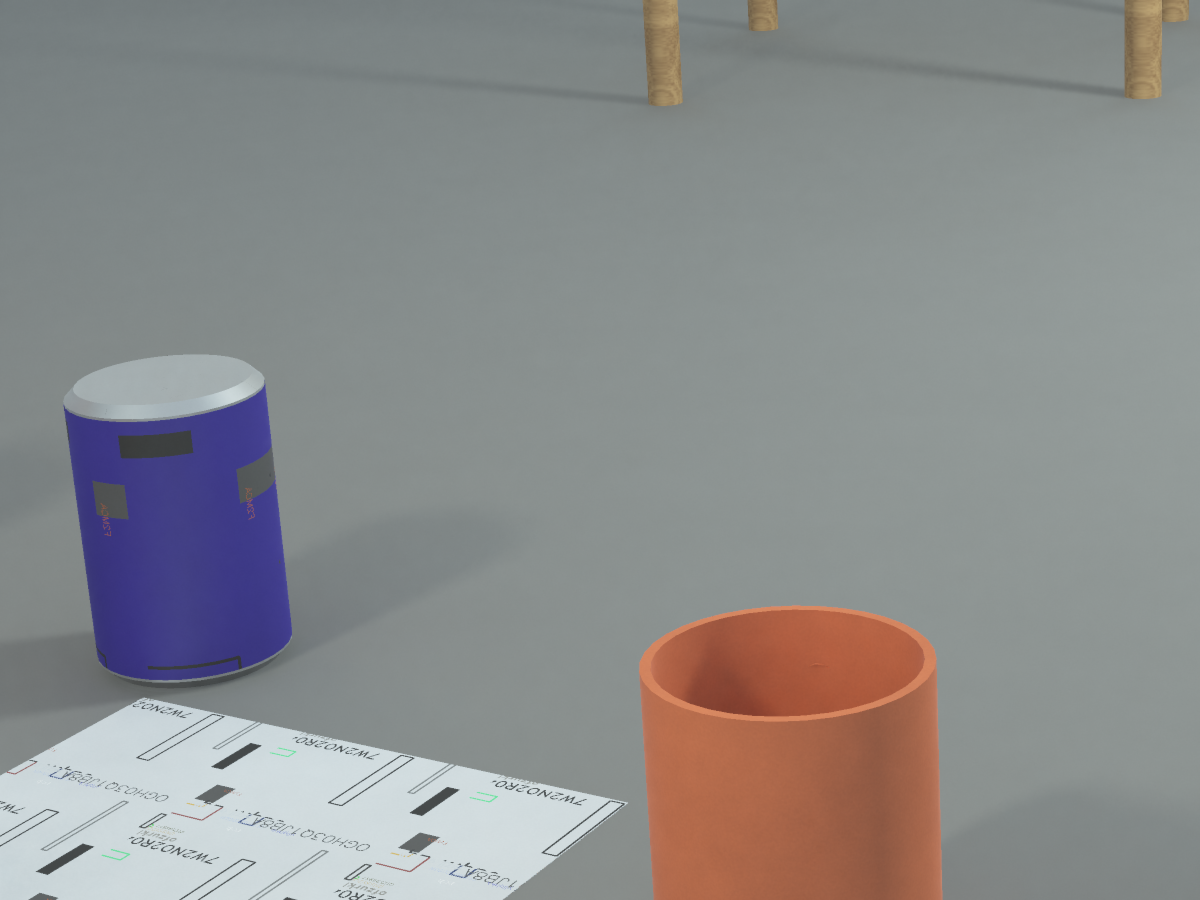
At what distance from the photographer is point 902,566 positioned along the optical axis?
1005 mm

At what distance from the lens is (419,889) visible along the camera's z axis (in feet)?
2.520

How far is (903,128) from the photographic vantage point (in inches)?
73.79

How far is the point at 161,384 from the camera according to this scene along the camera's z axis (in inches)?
36.35

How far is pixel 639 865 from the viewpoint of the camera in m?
0.774

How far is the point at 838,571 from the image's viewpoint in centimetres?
100.4

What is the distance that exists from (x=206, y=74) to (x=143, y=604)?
1491 millimetres

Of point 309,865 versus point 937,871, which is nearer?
point 937,871

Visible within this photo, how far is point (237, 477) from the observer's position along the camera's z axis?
0.916 meters

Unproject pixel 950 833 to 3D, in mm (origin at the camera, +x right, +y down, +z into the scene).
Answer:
(109, 119, 781)

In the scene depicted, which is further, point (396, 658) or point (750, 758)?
point (396, 658)

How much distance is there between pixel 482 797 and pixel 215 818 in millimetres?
88

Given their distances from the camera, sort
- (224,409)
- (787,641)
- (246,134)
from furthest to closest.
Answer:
(246,134) → (224,409) → (787,641)

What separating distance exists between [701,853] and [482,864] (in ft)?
0.506

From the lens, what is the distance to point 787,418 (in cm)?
120.4

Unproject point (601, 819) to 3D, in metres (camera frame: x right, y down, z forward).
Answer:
(0.000, 0.118, 0.806)

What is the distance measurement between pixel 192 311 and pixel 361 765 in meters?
0.669

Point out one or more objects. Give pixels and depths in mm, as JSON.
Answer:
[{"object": "can", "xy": [179, 519], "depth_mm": 909}]
